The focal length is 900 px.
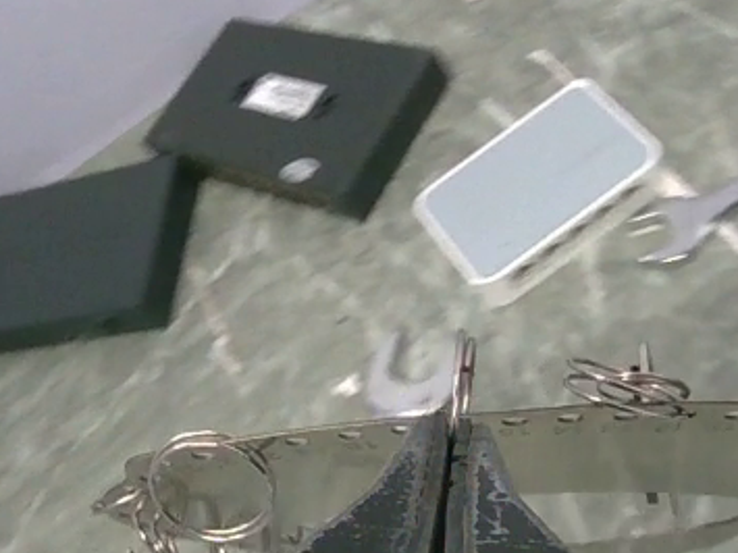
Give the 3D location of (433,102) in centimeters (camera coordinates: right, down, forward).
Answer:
(3.7, -9.4, 49.5)

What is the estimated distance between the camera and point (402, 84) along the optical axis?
0.482 m

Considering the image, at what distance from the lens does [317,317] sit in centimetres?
45.7

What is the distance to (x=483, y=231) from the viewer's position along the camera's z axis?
41.1cm

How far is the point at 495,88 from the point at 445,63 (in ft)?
0.136

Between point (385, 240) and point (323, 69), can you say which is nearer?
point (385, 240)

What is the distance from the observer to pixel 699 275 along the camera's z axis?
37.4cm

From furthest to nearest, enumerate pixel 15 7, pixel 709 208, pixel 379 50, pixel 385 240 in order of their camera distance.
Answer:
1. pixel 15 7
2. pixel 379 50
3. pixel 385 240
4. pixel 709 208

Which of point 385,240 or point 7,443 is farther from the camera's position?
point 7,443

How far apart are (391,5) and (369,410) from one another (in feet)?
0.890

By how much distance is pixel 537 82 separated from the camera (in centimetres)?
47.6

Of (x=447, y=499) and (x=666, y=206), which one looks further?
(x=666, y=206)

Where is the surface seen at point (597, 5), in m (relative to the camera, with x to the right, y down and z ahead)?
(0.125, -0.148, 0.486)

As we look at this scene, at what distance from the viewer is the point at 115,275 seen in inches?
19.77

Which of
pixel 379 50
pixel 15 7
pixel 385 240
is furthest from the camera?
pixel 15 7

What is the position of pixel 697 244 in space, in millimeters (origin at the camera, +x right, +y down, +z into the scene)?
(145, -15, 382)

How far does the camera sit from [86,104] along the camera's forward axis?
23.64 inches

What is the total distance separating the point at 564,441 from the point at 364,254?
322 mm

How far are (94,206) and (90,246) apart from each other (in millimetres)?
28

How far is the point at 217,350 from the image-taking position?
18.75 inches

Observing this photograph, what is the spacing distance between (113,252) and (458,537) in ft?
1.464

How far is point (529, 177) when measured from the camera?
41.7 centimetres
